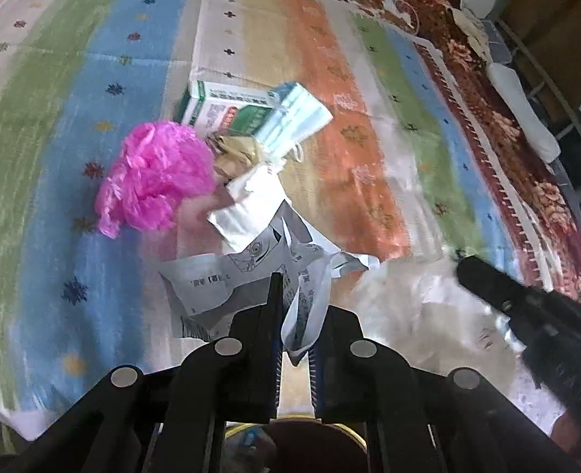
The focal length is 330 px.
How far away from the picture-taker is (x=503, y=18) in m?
0.947

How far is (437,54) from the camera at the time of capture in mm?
831

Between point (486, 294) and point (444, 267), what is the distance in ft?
0.122

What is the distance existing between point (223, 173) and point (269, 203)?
3.50 inches

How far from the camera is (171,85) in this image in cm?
35.8

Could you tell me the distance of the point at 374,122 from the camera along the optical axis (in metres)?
0.508

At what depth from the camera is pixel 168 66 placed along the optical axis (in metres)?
0.368

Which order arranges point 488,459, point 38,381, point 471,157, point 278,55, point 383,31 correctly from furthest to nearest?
point 383,31 > point 471,157 > point 278,55 > point 38,381 > point 488,459

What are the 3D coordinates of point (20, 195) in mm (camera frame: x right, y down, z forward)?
(-248, -30, 231)

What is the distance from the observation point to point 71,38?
0.318 metres

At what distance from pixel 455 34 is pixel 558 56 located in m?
0.407

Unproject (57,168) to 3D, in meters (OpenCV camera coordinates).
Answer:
(-0.224, -0.059, 0.258)

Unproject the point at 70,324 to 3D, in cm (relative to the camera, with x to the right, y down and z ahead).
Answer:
(-17.2, 7.3, 21.6)

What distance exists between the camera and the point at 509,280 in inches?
5.98

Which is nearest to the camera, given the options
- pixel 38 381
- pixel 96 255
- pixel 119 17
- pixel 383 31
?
pixel 38 381

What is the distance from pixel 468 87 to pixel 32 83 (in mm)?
1045

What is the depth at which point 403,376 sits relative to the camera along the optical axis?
0.069 metres

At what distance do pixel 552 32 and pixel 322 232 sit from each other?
48.12 inches

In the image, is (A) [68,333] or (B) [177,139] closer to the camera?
(A) [68,333]

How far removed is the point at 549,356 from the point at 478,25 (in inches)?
54.01

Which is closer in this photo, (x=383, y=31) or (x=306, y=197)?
(x=306, y=197)

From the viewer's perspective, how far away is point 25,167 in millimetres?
242

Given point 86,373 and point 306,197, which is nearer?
point 86,373
